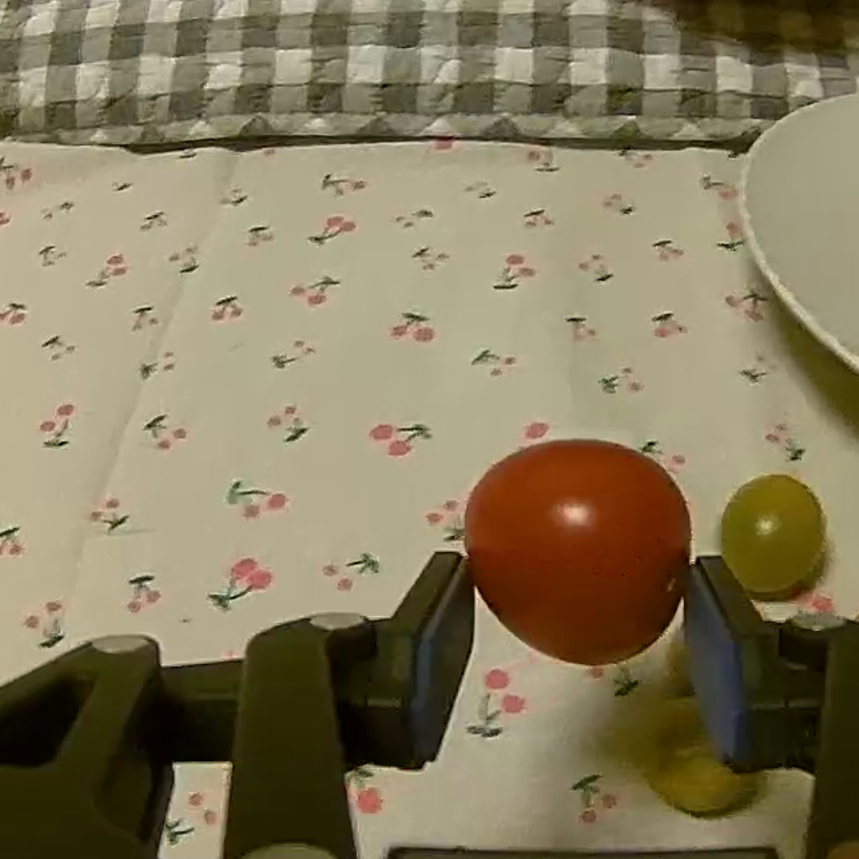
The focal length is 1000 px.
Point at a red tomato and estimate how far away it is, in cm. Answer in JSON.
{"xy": [575, 528], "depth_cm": 14.3}
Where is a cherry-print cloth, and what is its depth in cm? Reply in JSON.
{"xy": [62, 394], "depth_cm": 29.6}
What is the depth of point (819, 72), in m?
0.413
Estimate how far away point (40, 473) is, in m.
0.271
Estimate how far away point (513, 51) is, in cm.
40.0
